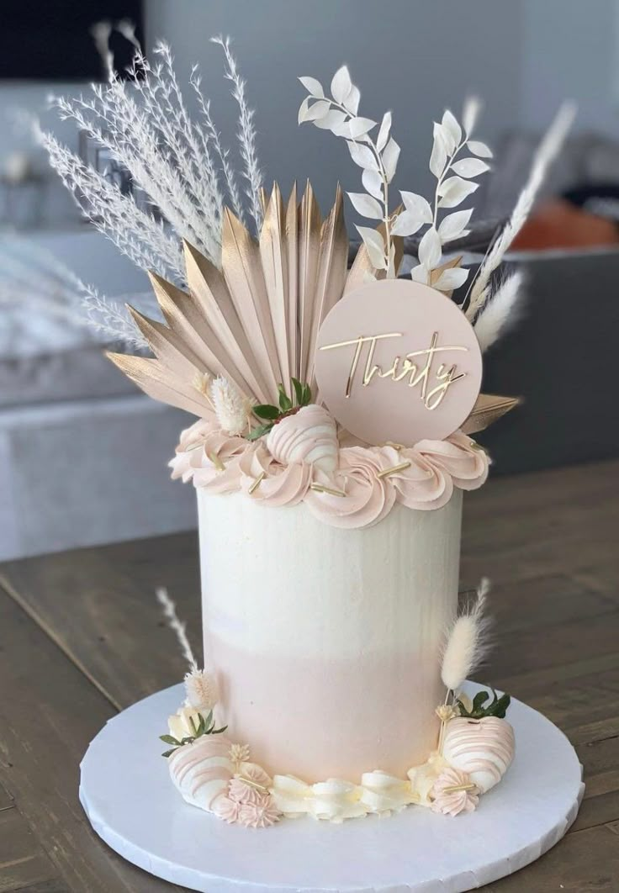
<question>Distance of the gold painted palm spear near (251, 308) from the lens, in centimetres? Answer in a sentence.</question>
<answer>I'd estimate 96.7 centimetres.</answer>
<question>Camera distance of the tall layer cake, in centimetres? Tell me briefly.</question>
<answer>About 93.8 centimetres from the camera.</answer>
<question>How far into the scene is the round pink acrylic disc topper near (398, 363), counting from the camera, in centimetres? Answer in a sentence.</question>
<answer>The depth is 95.9 centimetres.</answer>
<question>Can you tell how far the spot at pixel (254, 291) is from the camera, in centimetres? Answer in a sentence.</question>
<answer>I'd say 96.5 centimetres.</answer>
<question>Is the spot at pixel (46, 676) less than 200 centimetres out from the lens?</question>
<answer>Yep</answer>
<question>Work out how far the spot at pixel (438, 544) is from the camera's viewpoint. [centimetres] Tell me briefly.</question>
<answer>97.8 centimetres, roughly.</answer>
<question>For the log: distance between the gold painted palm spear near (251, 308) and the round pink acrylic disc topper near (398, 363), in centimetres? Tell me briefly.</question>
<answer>Looks like 9.0 centimetres.</answer>
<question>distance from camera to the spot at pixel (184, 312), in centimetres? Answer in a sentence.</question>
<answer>The spot at pixel (184, 312) sits about 97.1 centimetres away.</answer>
